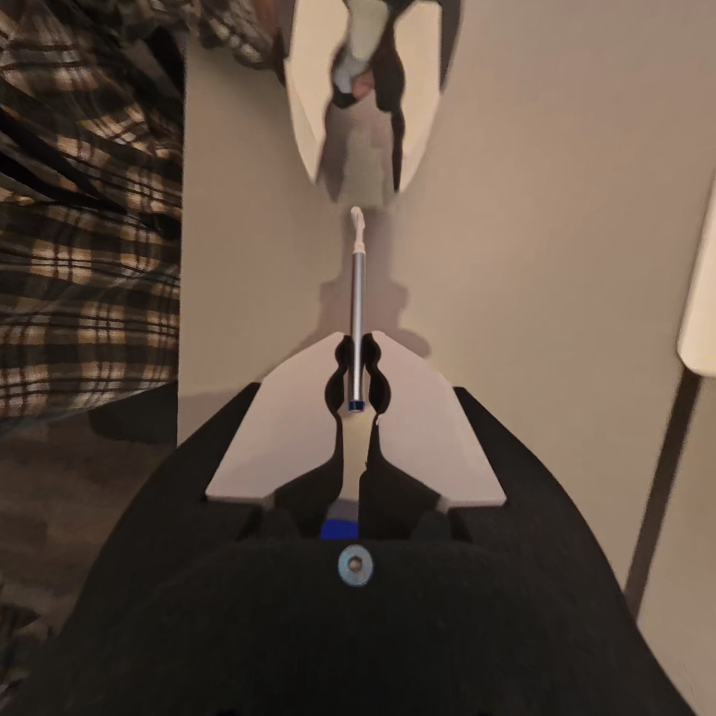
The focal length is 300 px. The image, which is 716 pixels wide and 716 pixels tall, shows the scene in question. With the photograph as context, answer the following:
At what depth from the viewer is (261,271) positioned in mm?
349

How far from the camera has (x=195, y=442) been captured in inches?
2.93

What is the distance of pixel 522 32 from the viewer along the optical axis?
0.298m

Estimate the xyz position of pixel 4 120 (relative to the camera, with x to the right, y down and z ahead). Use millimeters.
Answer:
(-280, -188, 238)

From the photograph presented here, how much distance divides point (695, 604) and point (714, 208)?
1.507ft

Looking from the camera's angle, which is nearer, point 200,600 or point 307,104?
point 200,600

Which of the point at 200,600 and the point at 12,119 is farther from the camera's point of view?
the point at 12,119

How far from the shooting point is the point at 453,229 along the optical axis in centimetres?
32.8

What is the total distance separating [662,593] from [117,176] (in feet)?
2.613

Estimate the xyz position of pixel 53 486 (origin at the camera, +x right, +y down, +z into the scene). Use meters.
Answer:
(-1.313, 0.555, 1.297)

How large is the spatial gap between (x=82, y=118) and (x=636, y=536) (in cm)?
75.4

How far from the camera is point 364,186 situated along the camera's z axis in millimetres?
328

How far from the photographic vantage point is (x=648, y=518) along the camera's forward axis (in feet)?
1.168

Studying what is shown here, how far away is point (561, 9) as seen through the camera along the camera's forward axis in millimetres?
293

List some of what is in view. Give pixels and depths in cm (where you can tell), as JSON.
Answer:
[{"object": "slim silver USB hub", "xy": [356, 294], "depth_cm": 14.9}, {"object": "short white cable", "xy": [357, 225]}]

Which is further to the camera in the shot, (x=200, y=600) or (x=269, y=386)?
(x=269, y=386)

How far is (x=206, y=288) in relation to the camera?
0.355 m

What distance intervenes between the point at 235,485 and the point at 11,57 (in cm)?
40.7
